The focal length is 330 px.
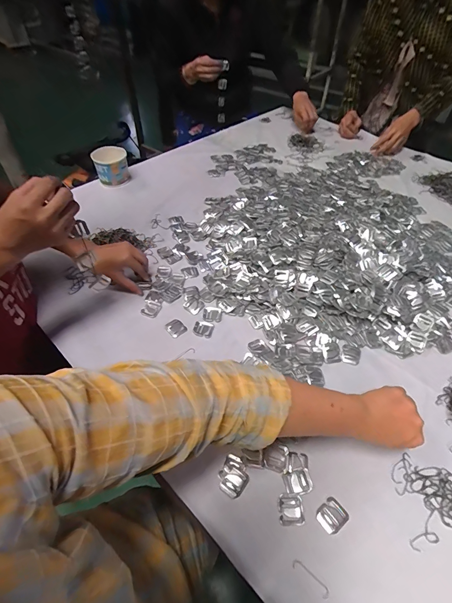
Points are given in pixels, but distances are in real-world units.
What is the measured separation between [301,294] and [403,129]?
31.18 inches

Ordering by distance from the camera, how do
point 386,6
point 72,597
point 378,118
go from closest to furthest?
point 72,597, point 386,6, point 378,118

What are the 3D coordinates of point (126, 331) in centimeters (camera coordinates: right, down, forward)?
(-17.9, 5.3, 58.9)

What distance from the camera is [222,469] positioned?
441mm

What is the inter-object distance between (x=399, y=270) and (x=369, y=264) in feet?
0.177

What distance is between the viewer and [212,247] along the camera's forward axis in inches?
29.23

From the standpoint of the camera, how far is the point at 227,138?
1.112 metres

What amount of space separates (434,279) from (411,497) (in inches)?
16.40

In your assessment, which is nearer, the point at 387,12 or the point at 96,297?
the point at 96,297

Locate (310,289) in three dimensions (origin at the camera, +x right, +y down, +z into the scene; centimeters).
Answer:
(15.8, -2.3, 61.4)

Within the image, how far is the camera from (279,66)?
1.496m

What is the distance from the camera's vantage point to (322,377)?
540 millimetres

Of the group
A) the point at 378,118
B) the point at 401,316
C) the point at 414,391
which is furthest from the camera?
the point at 378,118

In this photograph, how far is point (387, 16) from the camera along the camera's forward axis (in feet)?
3.614

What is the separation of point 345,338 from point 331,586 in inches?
13.79

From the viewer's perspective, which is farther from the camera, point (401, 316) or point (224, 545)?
point (401, 316)

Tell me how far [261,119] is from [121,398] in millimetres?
1277

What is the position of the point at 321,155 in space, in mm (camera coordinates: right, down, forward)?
(308, -469, 1057)

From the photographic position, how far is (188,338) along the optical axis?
0.590m

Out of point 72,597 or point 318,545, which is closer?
point 72,597

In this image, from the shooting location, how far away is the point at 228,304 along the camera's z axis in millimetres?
634

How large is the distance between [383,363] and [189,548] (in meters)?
0.421

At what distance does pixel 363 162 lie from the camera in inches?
39.85
